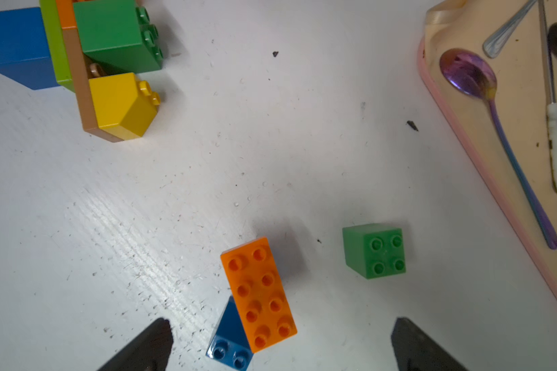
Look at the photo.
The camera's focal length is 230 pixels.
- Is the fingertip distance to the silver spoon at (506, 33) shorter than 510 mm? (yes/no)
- yes
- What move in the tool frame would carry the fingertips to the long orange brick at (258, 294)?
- 14 mm to the left / 28 mm down / 43 mm forward
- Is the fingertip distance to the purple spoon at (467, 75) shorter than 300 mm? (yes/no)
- yes
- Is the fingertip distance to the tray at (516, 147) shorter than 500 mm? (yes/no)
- yes
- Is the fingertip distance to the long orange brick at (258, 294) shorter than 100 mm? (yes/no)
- yes
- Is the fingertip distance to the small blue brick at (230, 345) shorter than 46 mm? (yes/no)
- no
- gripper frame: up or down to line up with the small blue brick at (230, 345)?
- down
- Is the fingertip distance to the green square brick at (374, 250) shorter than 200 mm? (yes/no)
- yes
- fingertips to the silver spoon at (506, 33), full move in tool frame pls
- 217 mm to the right / 125 mm up / 203 mm forward
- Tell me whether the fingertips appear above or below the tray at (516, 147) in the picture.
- below
